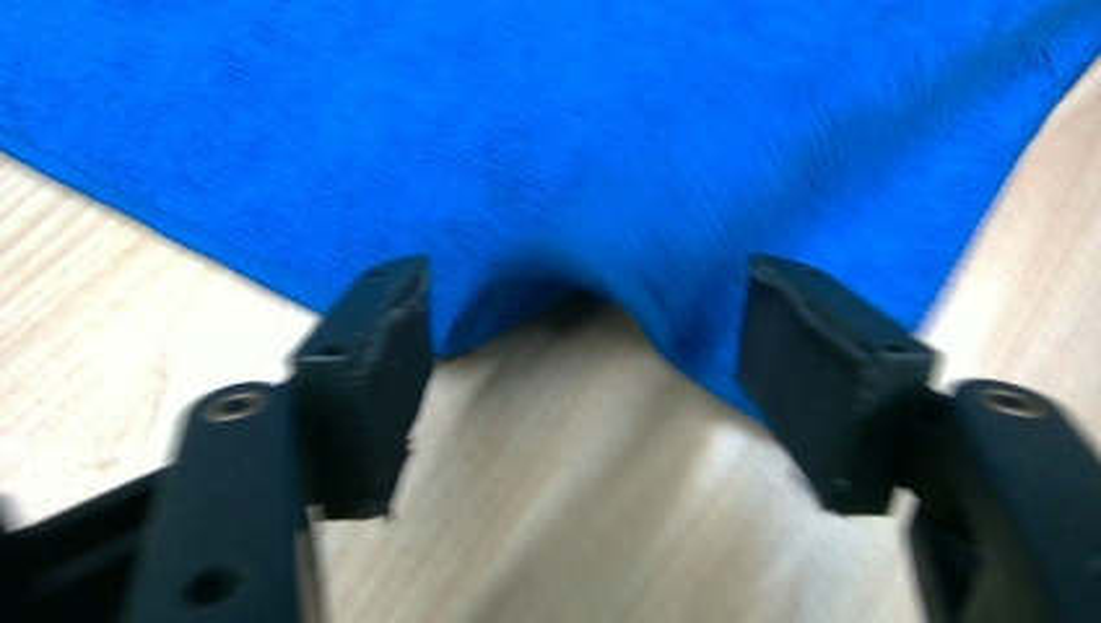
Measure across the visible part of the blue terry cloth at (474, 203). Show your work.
Real size ≈ 20.8 cm
Opposite edges: (110, 203), (988, 203)
Size in pixels = 988 - 110 = 878 px
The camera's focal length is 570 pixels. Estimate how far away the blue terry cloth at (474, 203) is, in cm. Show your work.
Distance = focal length × real size / size in pixels = 570 × 20.8 / 878 = 13.5 cm
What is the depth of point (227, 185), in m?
0.13
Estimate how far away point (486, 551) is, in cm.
11.1
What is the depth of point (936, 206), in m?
0.13
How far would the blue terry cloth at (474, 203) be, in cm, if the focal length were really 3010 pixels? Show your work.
Distance = focal length × real size / size in pixels = 3010 × 20.8 / 878 = 71.3 cm
